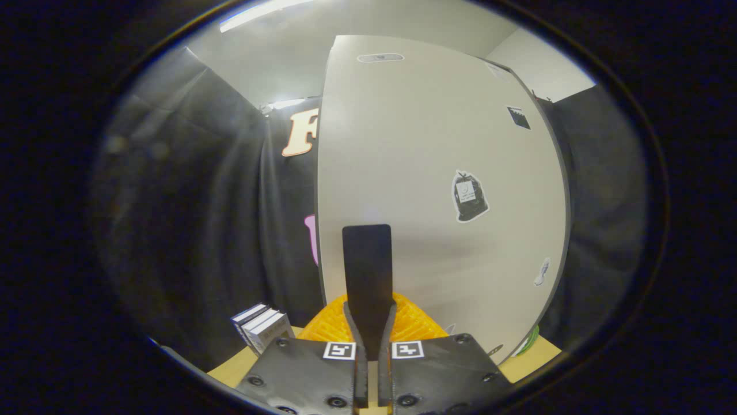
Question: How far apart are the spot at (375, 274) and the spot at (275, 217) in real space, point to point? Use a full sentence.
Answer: The spot at (375, 274) and the spot at (275, 217) are 753 mm apart.

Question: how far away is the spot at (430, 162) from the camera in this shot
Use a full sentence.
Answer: Seen from the camera, the spot at (430, 162) lies at a depth of 157 mm.

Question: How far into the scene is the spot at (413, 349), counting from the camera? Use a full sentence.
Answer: Measured from the camera, the spot at (413, 349) is 61 mm away.

